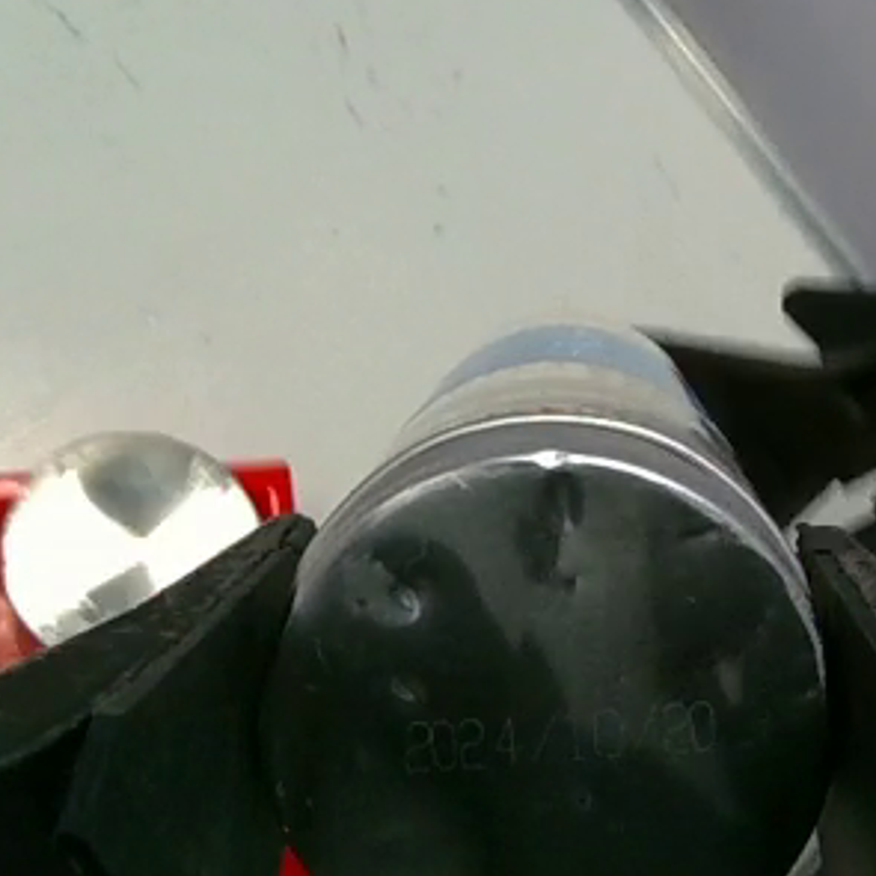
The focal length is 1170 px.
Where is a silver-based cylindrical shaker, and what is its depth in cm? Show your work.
Pixel: (544, 737)
Edge pixels: (272, 689), (821, 669)
Size in pixels = √((821 - 272)² + (689 - 669)²) = 549 px
Actual size ≈ 5.2 cm
Distance from the camera = focal length × actual size / size in pixels = 1170 × 5.2 / 549 = 11.1 cm
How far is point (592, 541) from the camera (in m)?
0.108
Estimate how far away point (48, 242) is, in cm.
49.0
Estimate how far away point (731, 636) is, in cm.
10.9
